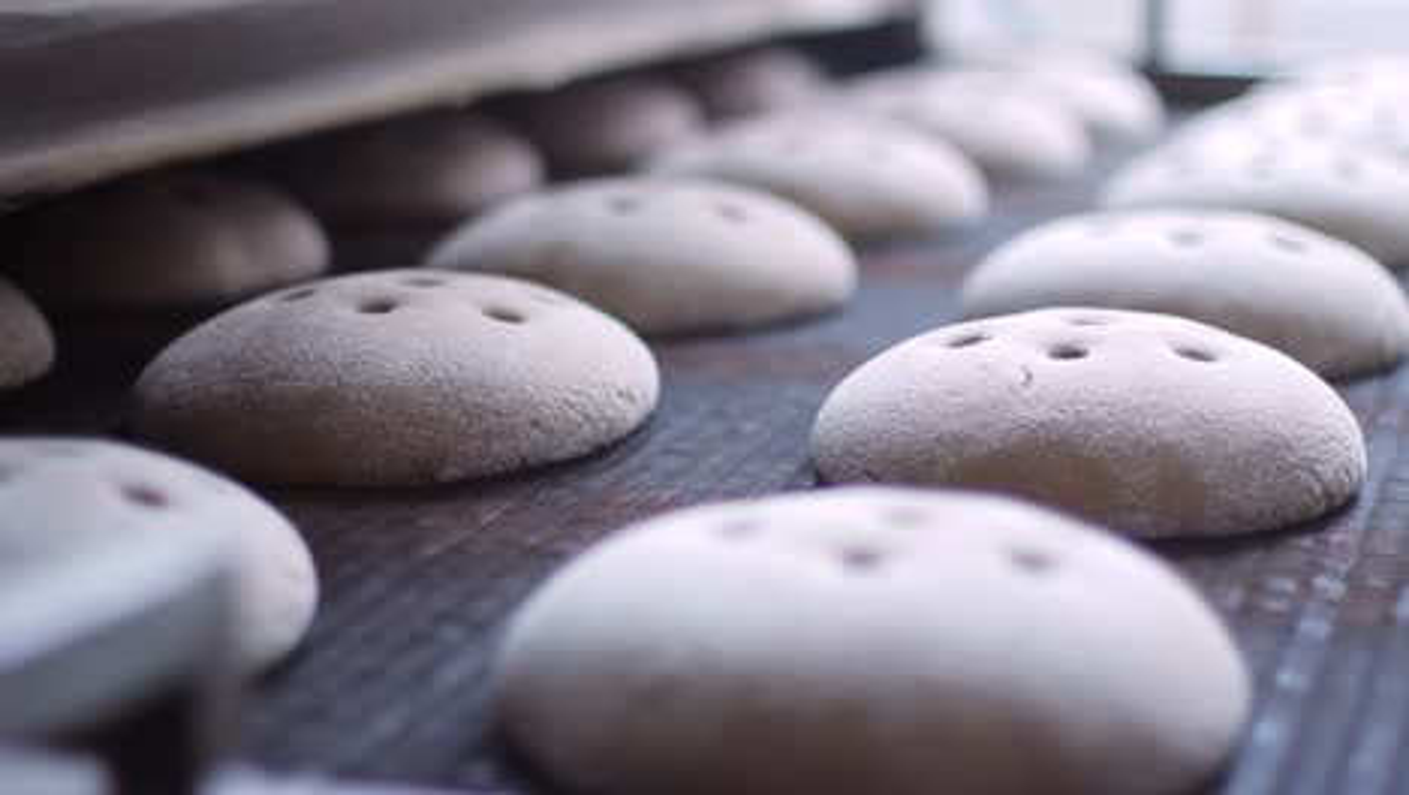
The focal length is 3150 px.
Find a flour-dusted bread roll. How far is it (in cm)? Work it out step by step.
Position in the image: (1103, 420)
Edges: (832, 402), (1362, 444)
Apparent size = sqrt((1362 - 832)^2 + (444 - 402)^2) = 532 px
Actual size: about 21.0 cm
Distance from the camera = focal length * actual size / apparent size = 3150 * 21.0 / 532 = 124.3 cm
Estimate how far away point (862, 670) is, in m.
0.969
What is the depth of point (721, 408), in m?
1.442
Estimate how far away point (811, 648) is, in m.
0.974
